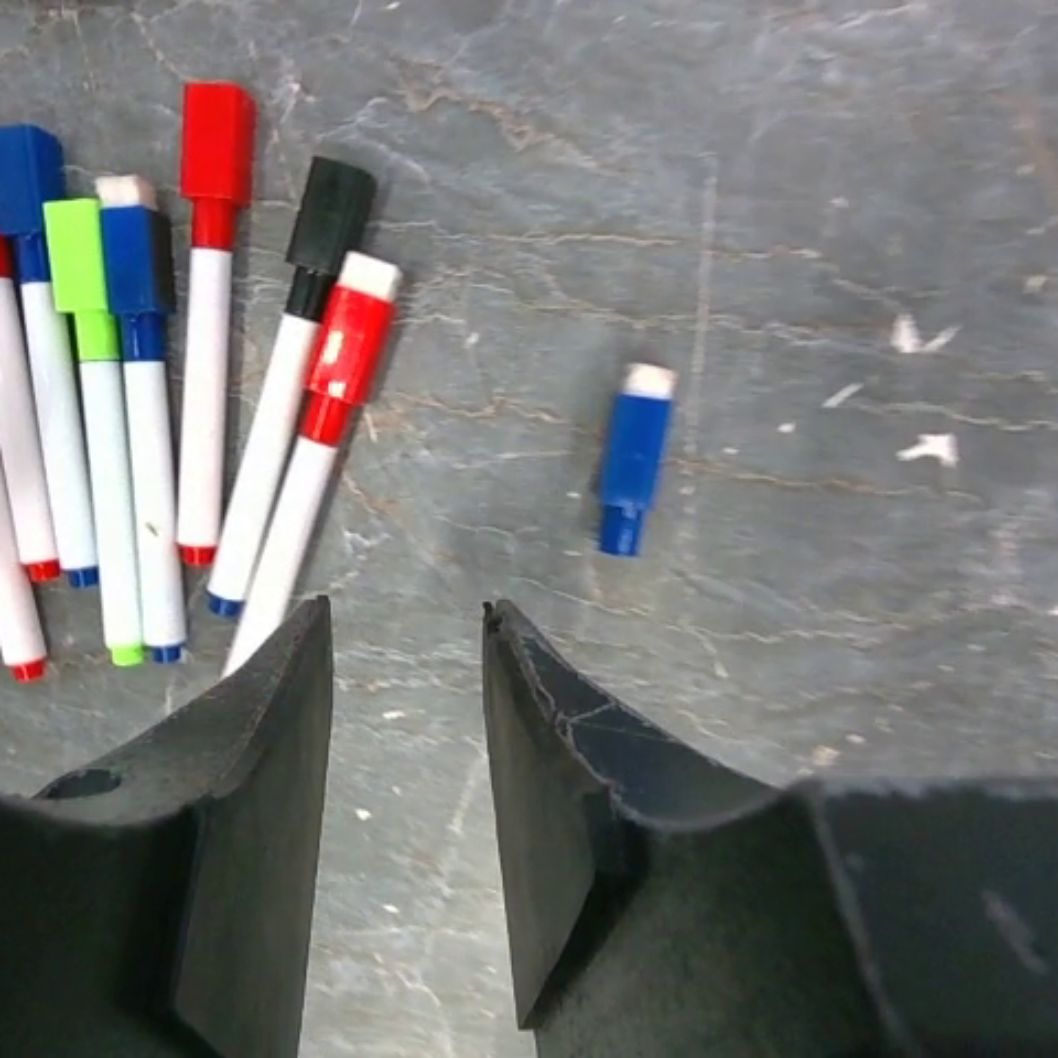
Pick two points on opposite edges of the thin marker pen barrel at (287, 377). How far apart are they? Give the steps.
True span ≈ 10.3 cm
Opposite edges: (222, 615), (347, 165)
Apparent span = √((347 - 222)² + (615 - 165)²) = 467 px
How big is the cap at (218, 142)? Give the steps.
True span ≈ 3.3 cm
Opposite edges: (218, 82), (218, 247)
Apparent span = 247 - 82 = 165 px
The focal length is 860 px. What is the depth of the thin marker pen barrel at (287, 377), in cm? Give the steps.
Distance from the camera = focal length × true span / apparent span = 860 × 10.3 / 467 = 19.0 cm
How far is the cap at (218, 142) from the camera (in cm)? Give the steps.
Distance from the camera = focal length × true span / apparent span = 860 × 3.3 / 165 = 17.2 cm
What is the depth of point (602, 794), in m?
0.070
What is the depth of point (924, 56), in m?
0.173
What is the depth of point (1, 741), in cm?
22.3
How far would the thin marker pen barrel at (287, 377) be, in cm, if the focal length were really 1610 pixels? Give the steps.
Distance from the camera = focal length × true span / apparent span = 1610 × 10.3 / 467 = 35.5 cm
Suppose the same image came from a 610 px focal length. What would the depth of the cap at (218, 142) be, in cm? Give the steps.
Distance from the camera = focal length × true span / apparent span = 610 × 3.3 / 165 = 12.2 cm
